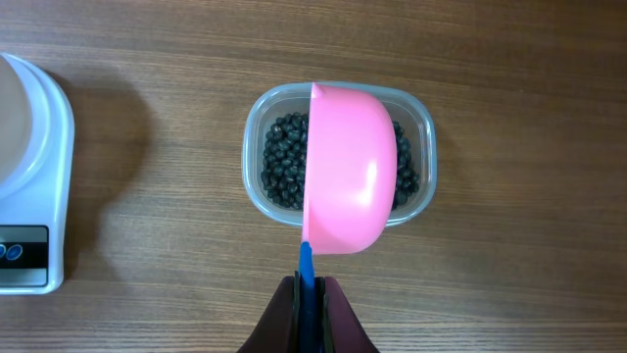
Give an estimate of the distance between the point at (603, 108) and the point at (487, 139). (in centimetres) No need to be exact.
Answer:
16 centimeters.
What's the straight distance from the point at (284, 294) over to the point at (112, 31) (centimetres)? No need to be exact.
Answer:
37 centimeters.
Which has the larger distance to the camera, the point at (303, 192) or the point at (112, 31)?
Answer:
The point at (112, 31).
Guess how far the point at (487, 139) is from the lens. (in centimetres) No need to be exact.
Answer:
35 centimeters.
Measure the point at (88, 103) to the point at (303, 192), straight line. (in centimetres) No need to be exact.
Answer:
24 centimeters.
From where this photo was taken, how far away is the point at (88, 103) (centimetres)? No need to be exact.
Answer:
32 centimeters.
